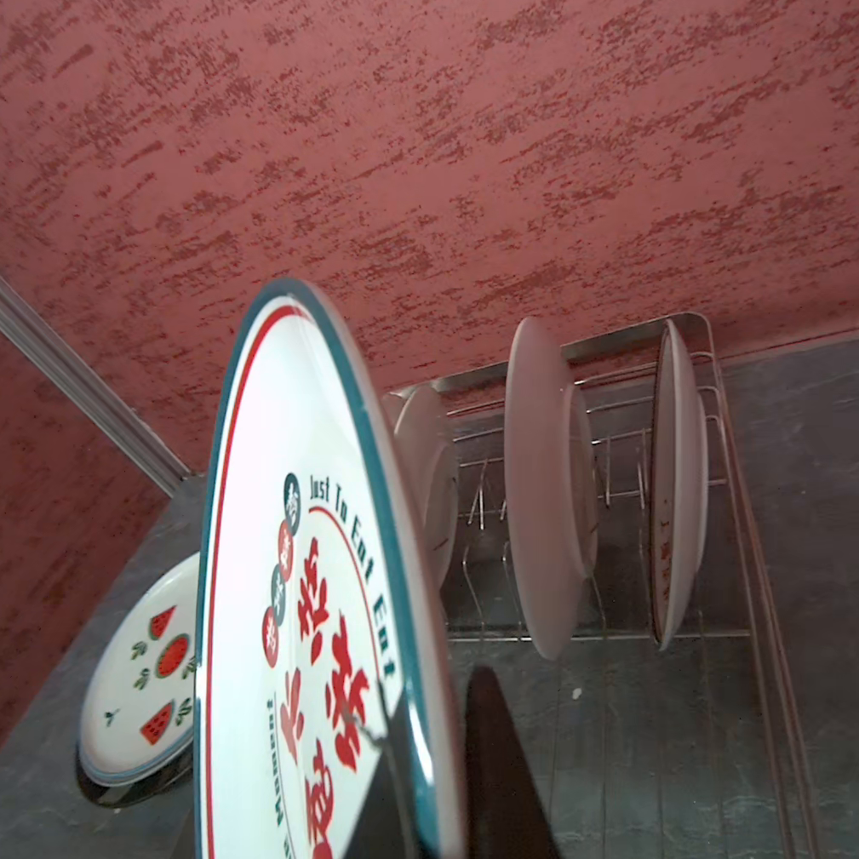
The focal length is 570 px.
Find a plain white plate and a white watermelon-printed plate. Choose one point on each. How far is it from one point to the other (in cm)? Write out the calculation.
Plain white plate: pixel (681, 420), depth ≈ 27.7 cm
White watermelon-printed plate: pixel (136, 731), depth ≈ 51.6 cm
Gap across the image ≈ 47.9 cm
Depth gap = 51.6 − 27.7 = 23.9 cm
Total distance = √(gap across the image² + depth gap²) = √(47.9² + 23.9²) = 53.5 cm
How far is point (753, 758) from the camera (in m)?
0.315
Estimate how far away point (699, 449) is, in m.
0.288
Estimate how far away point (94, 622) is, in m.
0.728
